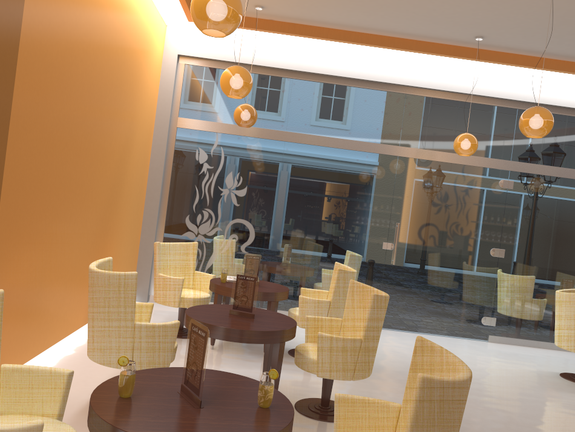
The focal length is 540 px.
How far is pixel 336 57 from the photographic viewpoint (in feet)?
24.8

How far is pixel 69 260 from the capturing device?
4.88m

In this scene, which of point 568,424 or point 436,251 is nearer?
point 568,424

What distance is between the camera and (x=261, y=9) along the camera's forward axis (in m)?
6.69

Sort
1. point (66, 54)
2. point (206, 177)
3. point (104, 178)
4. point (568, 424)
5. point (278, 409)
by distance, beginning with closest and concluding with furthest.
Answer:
point (278, 409)
point (66, 54)
point (568, 424)
point (104, 178)
point (206, 177)

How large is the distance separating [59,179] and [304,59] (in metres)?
4.22

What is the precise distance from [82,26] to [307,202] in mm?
4006

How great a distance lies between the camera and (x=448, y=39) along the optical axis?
696 centimetres

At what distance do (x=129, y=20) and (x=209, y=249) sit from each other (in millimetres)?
3237

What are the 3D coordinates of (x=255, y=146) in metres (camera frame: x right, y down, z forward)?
(-0.46, -0.98, 7.63)

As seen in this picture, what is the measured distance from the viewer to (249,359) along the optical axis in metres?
5.42

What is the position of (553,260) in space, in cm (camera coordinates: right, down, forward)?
(387, 64, 780)

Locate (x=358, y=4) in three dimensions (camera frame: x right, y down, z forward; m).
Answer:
(0.82, -2.45, 6.19)

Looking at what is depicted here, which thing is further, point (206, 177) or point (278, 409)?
point (206, 177)

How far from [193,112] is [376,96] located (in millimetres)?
2607

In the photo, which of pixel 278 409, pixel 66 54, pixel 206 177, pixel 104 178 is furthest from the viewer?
pixel 206 177

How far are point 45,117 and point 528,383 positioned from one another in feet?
17.8

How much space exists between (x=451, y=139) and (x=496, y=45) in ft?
4.56

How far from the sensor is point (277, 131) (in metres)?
7.62

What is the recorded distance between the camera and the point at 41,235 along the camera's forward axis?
4.20 m

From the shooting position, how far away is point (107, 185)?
5.71 m

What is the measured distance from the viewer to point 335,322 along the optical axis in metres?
4.59

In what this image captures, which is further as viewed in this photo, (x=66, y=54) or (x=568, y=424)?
(x=568, y=424)
